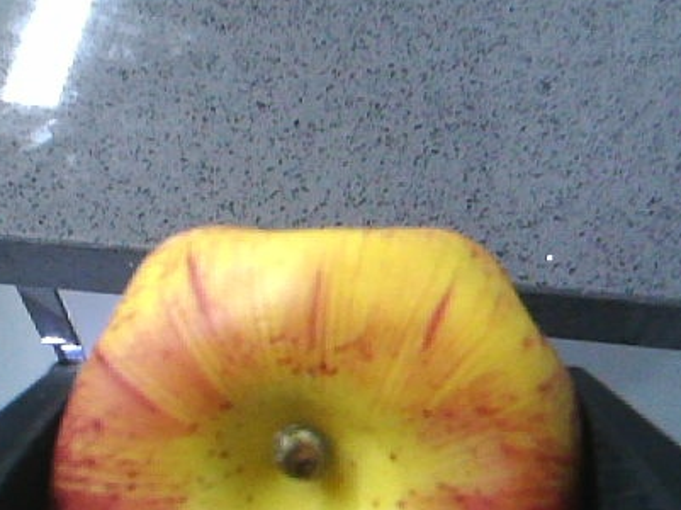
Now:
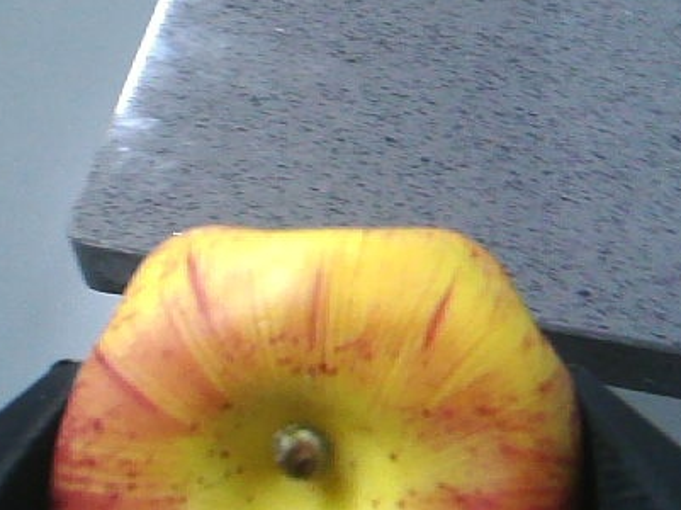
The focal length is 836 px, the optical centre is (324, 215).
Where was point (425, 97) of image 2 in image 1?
[300, 60]
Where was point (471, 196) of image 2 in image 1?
[346, 157]
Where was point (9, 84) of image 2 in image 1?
out of view
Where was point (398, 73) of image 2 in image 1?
[272, 38]
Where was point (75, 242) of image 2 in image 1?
out of view
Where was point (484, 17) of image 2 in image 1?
out of view
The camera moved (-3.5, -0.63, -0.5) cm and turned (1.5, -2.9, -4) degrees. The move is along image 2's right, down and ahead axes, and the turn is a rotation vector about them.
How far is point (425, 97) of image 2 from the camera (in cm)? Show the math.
Match in image 1: (300, 60)
Lens distortion: small
Corrected for the turn = (300, 60) rotated by (-1.5, 2.9, 4) degrees = (352, 83)
Shift in x = 352 - 425 = -73 px
Pixels from centre = 352 - 324 = 28 px
Depth = (focal length * move right - pixels from centre * move ahead) / shift = (836 * (-3.5) - 28 * (-0.5)) / (-73) = (-2926 - (-14)) / (-73) = -2912 / (-73) = 39.9 cm
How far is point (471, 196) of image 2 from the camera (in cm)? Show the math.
Match in image 1: (346, 157)
Lens distortion: small
Corrected for the turn = (346, 157) rotated by (-1.5, 2.9, 4) degrees = (392, 182)
Shift in x = 392 - 471 = -79 px
Pixels from centre = 392 - 324 = 68 px
Depth = (focal length * move right - pixels from centre * move ahead) / shift = (836 * (-3.5) - 68 * (-0.5)) / (-79) = (-2926 - (-34)) / (-79) = -2892 / (-79) = 36.6 cm
